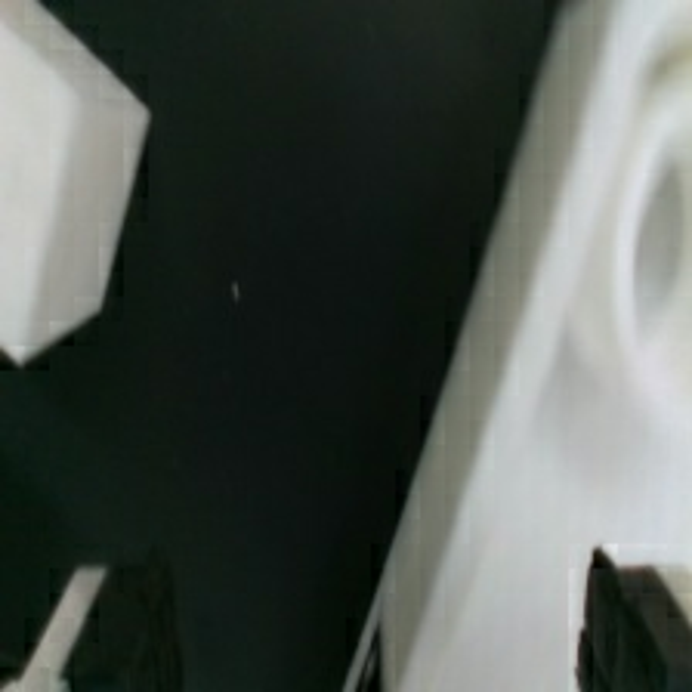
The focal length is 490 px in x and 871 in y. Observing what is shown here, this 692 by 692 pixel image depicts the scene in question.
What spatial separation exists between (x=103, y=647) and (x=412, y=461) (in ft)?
0.247

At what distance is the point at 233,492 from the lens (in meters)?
0.126

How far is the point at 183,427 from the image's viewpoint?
124mm

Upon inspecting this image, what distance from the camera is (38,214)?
0.086 metres

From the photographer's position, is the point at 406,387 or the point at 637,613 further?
the point at 406,387

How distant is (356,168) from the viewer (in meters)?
0.116

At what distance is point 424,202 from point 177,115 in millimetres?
59

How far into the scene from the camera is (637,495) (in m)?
0.124

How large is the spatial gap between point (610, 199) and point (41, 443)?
144 mm

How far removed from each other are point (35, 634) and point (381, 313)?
0.344 feet

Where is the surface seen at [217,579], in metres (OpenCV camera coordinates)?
(-0.035, 0.035, 0.128)

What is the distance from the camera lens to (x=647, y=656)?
71mm

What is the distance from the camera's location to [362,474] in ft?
0.408

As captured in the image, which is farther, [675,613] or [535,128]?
[535,128]

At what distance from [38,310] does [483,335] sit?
0.091 meters

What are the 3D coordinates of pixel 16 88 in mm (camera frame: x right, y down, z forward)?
(-58, -25, 84)

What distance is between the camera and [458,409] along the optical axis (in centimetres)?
11.3

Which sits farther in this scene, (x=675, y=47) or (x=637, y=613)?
(x=675, y=47)

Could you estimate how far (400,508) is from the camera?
125mm

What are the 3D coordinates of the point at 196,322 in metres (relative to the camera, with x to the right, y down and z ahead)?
(-0.038, -0.002, 0.121)

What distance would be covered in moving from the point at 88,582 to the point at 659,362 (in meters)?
0.125
